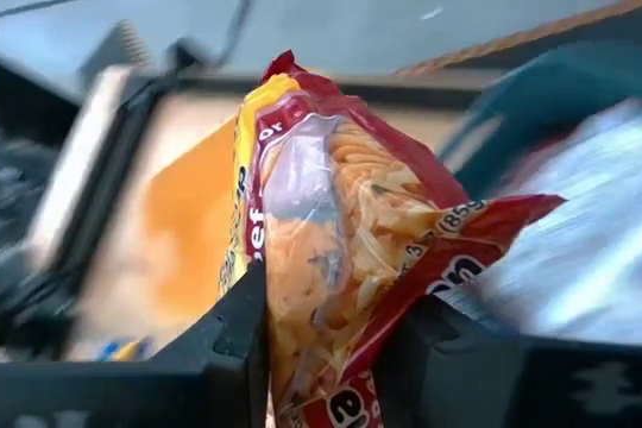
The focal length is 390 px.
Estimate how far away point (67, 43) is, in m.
2.610
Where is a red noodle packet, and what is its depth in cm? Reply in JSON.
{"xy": [350, 226], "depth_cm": 7.6}
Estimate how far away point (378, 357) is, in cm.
7.9
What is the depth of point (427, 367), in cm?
6.1
